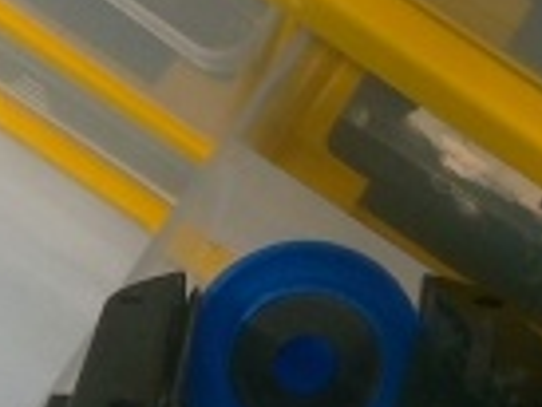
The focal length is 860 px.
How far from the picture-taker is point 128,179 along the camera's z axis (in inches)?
12.28

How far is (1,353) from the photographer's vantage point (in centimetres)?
31.4

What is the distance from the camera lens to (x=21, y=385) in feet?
1.024

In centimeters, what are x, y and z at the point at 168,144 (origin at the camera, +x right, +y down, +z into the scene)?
(-2.7, -1.5, 22.6)

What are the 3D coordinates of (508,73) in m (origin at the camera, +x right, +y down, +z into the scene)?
(0.034, -0.018, 0.130)

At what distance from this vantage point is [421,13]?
13.0 centimetres

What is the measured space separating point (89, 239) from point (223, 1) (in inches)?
8.01

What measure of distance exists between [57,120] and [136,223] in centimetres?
9.6

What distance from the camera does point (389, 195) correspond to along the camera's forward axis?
0.220 m

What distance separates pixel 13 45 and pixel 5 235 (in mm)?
114

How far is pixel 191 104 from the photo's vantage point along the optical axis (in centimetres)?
20.8

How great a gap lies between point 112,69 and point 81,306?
134mm

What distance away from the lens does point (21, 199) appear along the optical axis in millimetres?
330

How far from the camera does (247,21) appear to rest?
142mm

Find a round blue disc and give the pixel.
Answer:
[306, 357]
